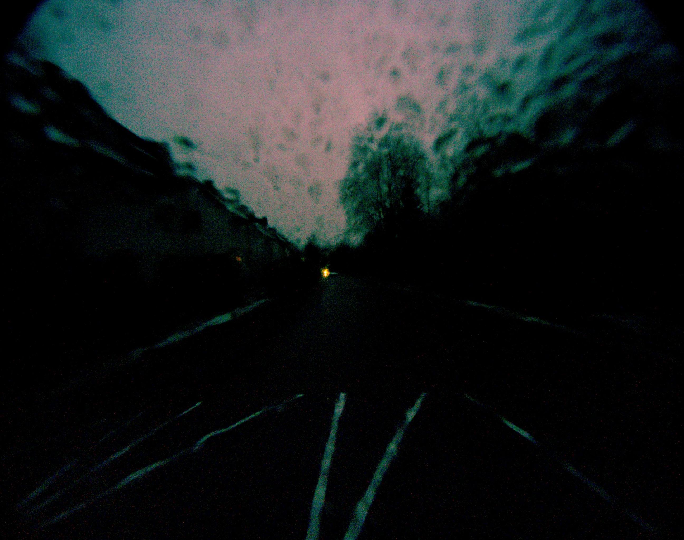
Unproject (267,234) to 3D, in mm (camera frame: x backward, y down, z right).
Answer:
(-23585, -3803, -7397)

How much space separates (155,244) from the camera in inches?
349

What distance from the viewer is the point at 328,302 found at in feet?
40.4

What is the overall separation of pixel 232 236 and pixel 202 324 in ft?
31.5

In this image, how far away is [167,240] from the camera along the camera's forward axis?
13.8 m

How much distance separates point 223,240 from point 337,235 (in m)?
23.1

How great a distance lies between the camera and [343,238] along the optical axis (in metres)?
36.9

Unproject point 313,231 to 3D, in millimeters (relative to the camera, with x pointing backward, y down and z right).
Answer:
(-51330, -8696, -6477)

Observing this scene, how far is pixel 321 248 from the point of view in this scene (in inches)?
2029

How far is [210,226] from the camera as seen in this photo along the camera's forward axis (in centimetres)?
1499

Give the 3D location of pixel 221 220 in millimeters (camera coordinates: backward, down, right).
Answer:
(-14983, -3263, -7638)

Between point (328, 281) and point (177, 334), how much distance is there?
27892 mm

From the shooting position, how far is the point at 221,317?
7.92m

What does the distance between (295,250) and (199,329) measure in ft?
99.7

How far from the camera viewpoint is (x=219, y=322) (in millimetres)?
7317

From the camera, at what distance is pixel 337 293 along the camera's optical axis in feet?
56.1

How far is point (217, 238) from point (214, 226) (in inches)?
29.5
